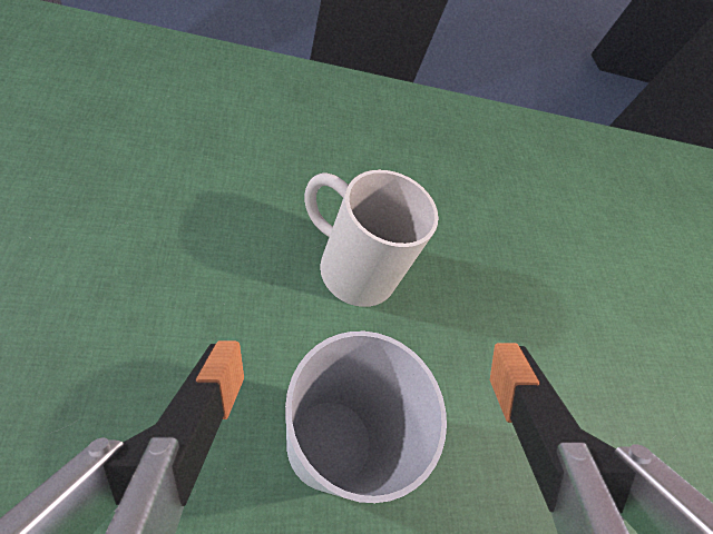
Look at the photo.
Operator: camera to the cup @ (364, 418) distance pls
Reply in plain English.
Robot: Maybe 317 millimetres.
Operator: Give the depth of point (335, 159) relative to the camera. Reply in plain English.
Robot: 464 millimetres from the camera.
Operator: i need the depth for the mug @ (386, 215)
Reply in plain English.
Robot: I'd say 377 millimetres.
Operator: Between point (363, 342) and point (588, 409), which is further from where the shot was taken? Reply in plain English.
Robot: Point (588, 409), I'd say.
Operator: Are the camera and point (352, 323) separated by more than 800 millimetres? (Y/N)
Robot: N
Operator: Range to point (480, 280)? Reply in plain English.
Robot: Approximately 428 millimetres.
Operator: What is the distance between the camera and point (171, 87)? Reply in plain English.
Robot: Close to 456 millimetres.
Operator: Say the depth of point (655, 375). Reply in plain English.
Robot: Somewhere near 423 millimetres.
